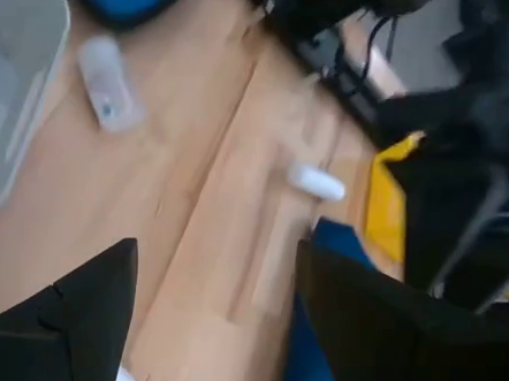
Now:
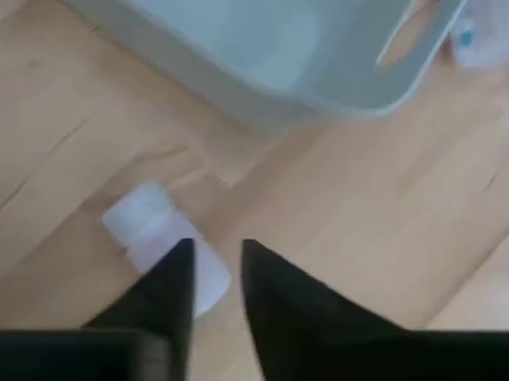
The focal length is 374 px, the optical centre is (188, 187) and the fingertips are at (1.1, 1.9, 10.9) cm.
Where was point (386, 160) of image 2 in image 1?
[70, 214]
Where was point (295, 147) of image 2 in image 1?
out of view
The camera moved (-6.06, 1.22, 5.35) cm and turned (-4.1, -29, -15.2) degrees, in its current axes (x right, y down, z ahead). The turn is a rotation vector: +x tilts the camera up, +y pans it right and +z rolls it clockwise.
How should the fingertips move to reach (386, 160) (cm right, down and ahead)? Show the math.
Match in image 1: (70, 214)
Lens distortion: small
Corrected for the turn = (70, 214) rotated by (4.1, 29, 15.2) degrees = (263, 181)
Parallax in x = 263 - 386 = -123 px
Pixels from centre = 263 - 188 = 75 px
Depth = (focal length × move right - pixels from centre × move ahead) / parallax = (374 × (-6.06) - 75 × 5.35) / (-123) = (-2266.44 - 401.25) / (-123) = -2667.69 / (-123) = 21.7 cm
Right of the camera = (x - centre x) × depth / focal length = (386 - 188) × 21.7 / 374 = 11.5 cm
Down from the camera = (y - centre y) × depth / focal length = (160 - 187) × 21.7 / 374 = -1.6 cm
From the fingertips = (right, down, depth) - fingertips = (11.5, -1.6, 21.7) - (1.1, 1.9, 10.9) = (10.4, -3.5, 10.8) cm
Between the fingers? no
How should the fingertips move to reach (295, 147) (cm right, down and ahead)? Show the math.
Match in image 1: out of view, so can't triangulate
Depth by eye ≈ 20.2 cm
Right of the camera = (x - centre x) × depth / focal length = (295 - 188) × 20.2 / 374 = 5.8 cm
Down from the camera = (y - centre y) × depth / focal length = (147 - 187) × 20.2 / 374 = -2.2 cm
From the fingertips = (right, down, depth) - fingertips = (5.8, -2.2, 20.2) - (1.1, 1.9, 10.9) = (4.7, -4.1, 9.3) cm
Between the fingers? no
